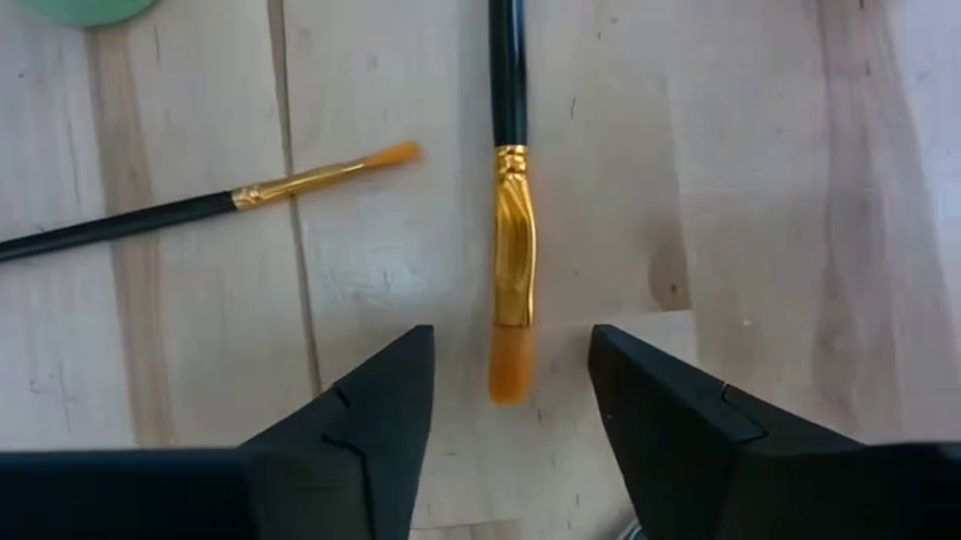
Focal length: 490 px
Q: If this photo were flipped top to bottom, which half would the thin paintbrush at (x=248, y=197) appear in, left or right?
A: Left.
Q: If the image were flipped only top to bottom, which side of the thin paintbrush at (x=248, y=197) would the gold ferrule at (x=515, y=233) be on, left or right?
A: Right.
